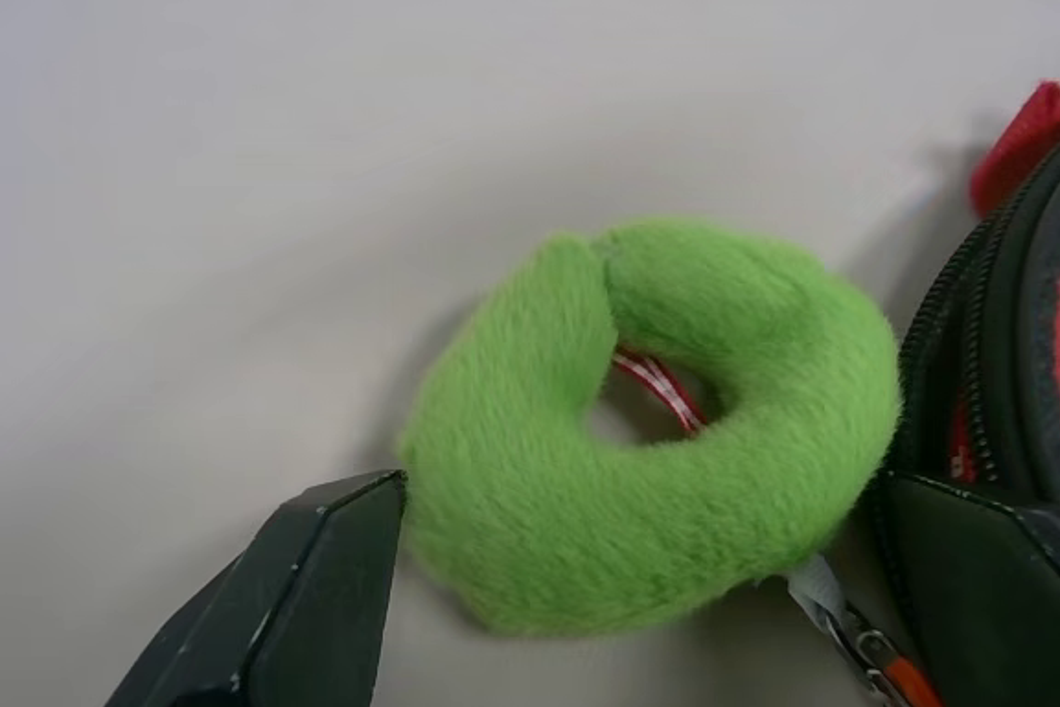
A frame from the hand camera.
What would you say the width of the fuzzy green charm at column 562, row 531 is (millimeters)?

64 mm

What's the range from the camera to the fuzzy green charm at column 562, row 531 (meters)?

0.09 m

